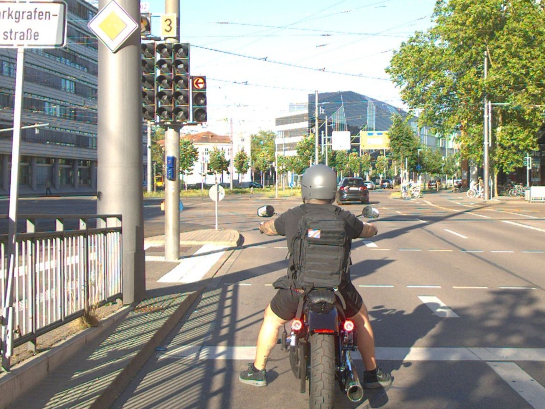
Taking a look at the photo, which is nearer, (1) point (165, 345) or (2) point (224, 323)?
(1) point (165, 345)

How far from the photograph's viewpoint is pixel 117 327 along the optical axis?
23.9 feet

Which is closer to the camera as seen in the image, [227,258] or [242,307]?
[242,307]

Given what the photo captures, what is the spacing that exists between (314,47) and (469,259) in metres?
13.2

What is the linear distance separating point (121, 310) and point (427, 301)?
12.7 feet

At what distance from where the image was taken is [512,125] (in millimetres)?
63748

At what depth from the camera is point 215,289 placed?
1060cm

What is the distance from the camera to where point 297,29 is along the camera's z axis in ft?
72.8

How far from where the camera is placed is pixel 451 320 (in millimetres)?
8448

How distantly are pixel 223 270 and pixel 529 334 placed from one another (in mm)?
5965

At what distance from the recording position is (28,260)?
1377cm

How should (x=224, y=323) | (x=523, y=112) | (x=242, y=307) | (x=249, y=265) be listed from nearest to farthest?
(x=224, y=323), (x=242, y=307), (x=249, y=265), (x=523, y=112)

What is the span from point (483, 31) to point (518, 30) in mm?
2828

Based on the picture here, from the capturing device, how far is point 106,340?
668cm

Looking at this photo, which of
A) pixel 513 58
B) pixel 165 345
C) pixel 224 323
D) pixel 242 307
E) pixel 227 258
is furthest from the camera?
pixel 513 58

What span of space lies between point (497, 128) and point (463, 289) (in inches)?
2268

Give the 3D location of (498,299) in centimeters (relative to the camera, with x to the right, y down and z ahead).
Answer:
(291, 117, 970)

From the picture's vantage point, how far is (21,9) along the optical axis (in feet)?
17.2

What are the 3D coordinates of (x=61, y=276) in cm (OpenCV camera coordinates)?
(-162, 53, 599)

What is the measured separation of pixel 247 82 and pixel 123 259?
24.9m

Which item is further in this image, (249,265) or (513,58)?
(513,58)

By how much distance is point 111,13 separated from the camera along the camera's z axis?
8.64 metres

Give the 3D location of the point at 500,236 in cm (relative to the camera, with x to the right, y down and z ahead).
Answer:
(624, 84, 2061)
